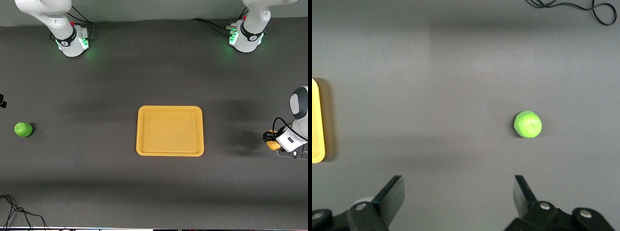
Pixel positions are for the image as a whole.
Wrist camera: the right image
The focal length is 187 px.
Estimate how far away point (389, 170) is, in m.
0.593
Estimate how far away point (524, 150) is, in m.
0.574
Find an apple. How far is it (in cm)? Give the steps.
Location: (527, 124)
Edge pixels: (517, 114), (537, 134)
Size in the image = √((537 − 517)² + (134 − 114)²) = 28 px
Actual size ≈ 7.9 cm
Distance from the camera = focal length × actual size ÷ size in the image = 187 × 7.9 ÷ 28 = 52.8 cm
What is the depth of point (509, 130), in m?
0.566
